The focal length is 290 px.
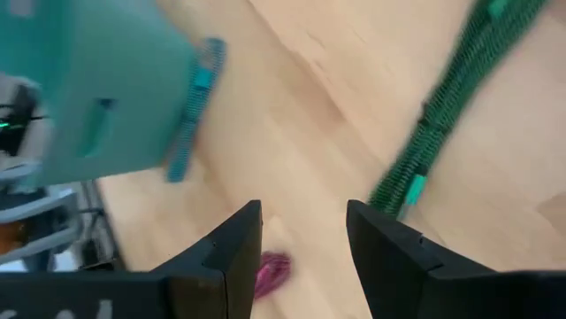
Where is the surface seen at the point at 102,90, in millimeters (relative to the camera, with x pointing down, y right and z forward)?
(-52, -132, 210)

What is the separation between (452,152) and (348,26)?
4.34 inches

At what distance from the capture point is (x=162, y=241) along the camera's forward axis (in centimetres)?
32.2

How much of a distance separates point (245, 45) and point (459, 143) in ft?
0.613

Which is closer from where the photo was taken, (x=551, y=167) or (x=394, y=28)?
(x=551, y=167)

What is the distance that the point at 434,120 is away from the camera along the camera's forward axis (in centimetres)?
16.3

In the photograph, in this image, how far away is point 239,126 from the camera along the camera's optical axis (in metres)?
0.258

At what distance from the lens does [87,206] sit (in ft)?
1.362

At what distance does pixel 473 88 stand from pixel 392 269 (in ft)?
0.431

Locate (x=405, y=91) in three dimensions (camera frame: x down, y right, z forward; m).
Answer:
(-0.044, 0.078, 0.179)

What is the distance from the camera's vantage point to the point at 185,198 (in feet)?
0.983

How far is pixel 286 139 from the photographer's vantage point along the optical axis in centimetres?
23.0

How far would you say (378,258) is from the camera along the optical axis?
81 mm

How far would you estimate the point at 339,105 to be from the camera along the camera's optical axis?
0.205m

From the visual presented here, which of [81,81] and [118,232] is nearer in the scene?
[81,81]

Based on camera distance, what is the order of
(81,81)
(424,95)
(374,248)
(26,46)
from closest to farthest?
1. (374,248)
2. (424,95)
3. (81,81)
4. (26,46)

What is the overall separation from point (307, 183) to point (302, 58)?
9.7cm
